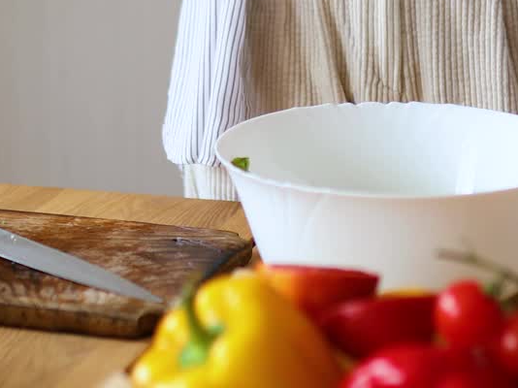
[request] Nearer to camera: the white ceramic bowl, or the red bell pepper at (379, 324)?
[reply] red bell pepper
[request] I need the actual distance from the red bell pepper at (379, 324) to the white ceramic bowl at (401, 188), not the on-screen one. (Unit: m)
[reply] 0.4
